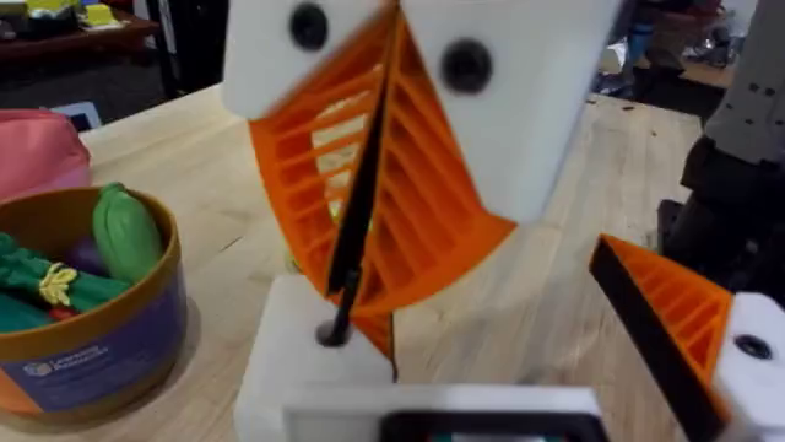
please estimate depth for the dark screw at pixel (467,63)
105 mm.
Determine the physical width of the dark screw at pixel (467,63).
12 mm.
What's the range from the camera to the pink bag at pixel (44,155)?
440 mm.
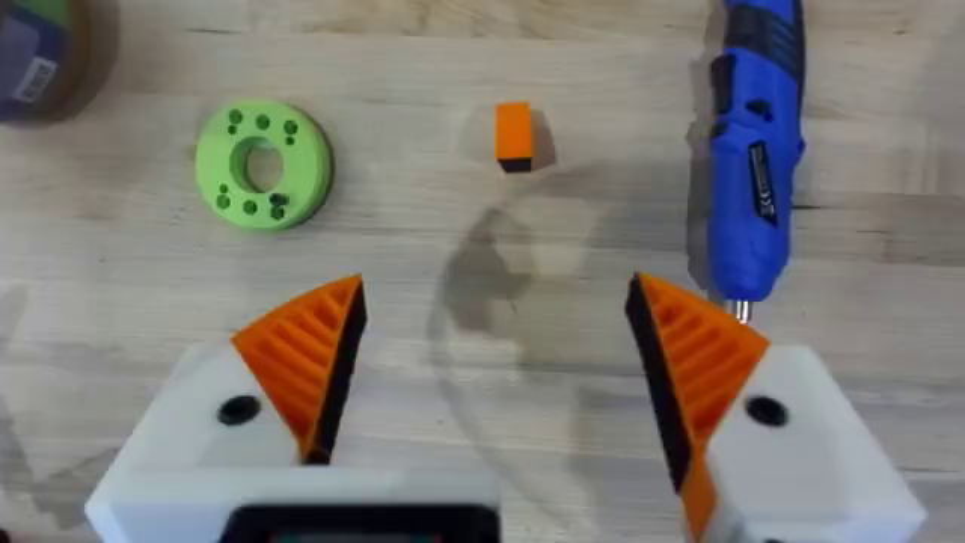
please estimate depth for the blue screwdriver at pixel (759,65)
325 mm.
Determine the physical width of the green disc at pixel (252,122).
91 mm.
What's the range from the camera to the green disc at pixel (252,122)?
366 mm.
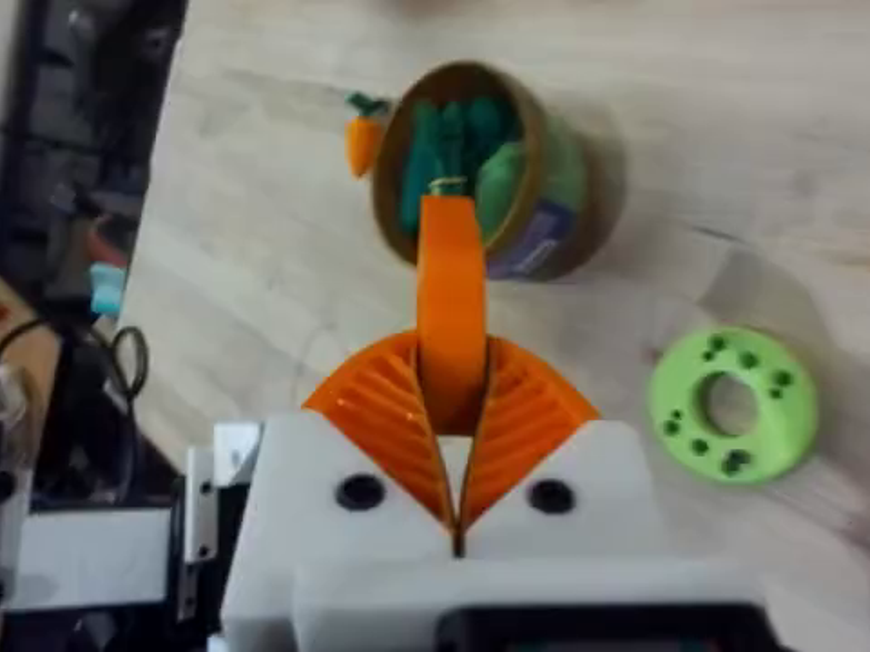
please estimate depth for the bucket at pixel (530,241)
417 mm.
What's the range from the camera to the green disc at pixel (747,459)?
367 mm.
